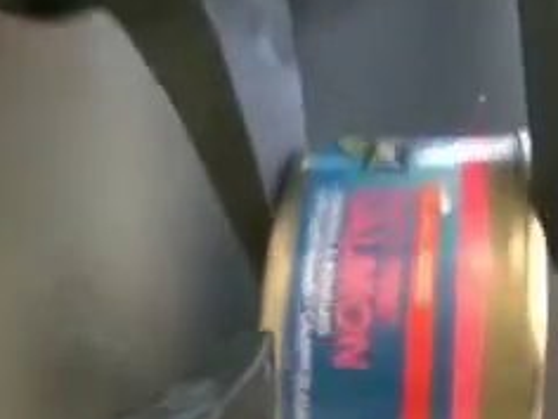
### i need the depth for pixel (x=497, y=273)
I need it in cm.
11.3 cm from the camera.

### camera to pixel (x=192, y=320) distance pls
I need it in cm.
I'd estimate 20.8 cm.

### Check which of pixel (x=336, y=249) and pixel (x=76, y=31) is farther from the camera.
The farther one is pixel (x=76, y=31).

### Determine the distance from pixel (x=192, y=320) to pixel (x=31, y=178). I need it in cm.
Best guess: 7.3 cm.

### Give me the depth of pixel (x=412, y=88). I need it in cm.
Maybe 29.6 cm.

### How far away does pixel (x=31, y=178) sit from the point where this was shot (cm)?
Maybe 24.3 cm.

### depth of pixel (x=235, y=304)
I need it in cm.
Around 21.3 cm.

